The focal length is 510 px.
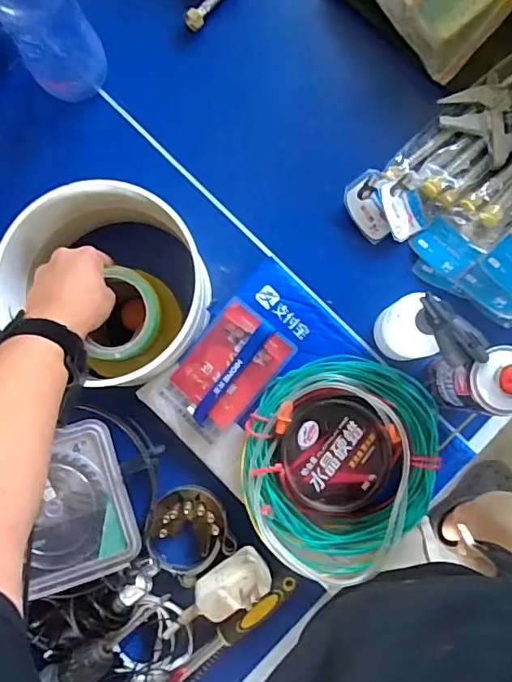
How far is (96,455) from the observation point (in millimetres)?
517

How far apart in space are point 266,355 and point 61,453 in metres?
0.240

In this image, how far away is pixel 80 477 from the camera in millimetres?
511

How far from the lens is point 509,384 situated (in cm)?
44.0

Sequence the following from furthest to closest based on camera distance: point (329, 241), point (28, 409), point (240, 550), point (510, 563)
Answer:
point (329, 241) > point (240, 550) > point (510, 563) > point (28, 409)

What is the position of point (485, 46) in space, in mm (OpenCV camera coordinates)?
(284, -364, 631)

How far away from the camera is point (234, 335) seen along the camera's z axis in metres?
0.593

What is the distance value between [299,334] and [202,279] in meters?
0.134

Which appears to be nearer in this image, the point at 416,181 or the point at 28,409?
the point at 28,409

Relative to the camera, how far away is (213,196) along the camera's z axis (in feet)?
2.152

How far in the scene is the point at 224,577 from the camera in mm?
564

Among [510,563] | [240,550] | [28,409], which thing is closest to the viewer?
[28,409]

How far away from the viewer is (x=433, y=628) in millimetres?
358

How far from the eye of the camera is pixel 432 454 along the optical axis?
1.860 ft

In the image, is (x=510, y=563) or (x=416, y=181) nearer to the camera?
(x=510, y=563)

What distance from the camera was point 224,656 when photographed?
597 millimetres

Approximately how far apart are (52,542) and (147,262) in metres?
0.318

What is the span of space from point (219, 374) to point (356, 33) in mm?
456

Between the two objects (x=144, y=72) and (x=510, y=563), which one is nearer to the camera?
(x=510, y=563)

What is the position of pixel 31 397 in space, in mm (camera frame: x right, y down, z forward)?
(-157, 39, 357)

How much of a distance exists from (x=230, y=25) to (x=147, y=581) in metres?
0.679

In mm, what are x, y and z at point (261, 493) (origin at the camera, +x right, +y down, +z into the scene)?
(6, 164, 550)

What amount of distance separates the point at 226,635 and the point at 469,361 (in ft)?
1.331
